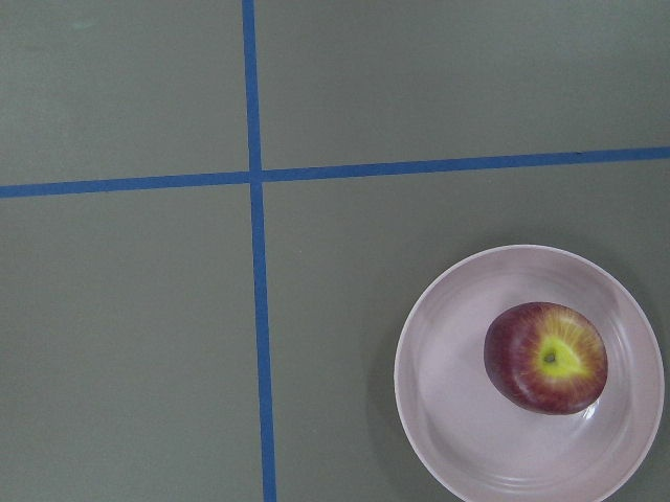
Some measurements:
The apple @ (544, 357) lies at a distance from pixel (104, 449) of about 34 cm.
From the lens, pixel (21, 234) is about 40 cm away.
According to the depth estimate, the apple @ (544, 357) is 32 cm from the camera.
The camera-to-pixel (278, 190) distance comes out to 40 cm.
